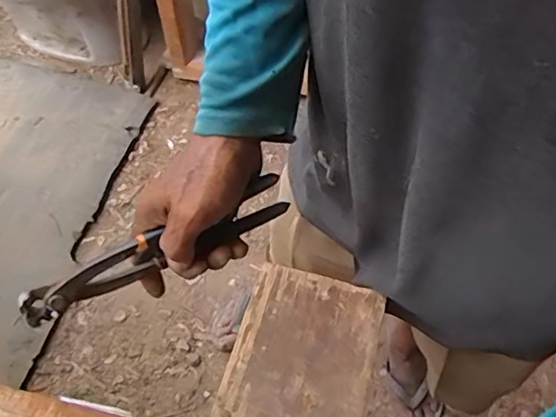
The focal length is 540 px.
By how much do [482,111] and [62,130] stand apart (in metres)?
1.442

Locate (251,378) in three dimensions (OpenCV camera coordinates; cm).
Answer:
(-2.4, 15.7, 50.0)

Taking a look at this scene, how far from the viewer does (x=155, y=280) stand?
0.452 meters

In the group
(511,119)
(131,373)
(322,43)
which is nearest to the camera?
(511,119)

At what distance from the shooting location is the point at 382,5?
0.820 ft

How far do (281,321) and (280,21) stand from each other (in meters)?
0.277

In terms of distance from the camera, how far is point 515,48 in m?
0.213

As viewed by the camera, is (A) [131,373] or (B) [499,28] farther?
(A) [131,373]

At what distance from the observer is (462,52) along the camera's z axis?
23.4cm

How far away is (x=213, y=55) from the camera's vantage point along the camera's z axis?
1.282ft

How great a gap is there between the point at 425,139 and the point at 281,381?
0.289 meters

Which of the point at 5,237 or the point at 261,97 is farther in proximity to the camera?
the point at 5,237

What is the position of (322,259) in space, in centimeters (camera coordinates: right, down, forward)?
(5.5, 6.2, 66.1)

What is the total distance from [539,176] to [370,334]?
0.908ft

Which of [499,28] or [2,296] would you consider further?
[2,296]

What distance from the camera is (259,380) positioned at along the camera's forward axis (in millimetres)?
498

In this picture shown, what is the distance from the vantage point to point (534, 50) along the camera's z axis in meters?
0.208

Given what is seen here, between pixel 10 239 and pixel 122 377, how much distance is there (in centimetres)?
47.7

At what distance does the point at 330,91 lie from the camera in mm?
420

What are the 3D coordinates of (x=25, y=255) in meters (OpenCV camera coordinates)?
(-0.635, 0.117, 1.362)

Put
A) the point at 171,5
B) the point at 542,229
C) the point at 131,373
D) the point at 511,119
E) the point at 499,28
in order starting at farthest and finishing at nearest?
the point at 171,5 → the point at 131,373 → the point at 542,229 → the point at 511,119 → the point at 499,28

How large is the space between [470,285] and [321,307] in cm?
17.0

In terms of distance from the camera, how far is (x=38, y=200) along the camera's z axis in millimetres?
1430
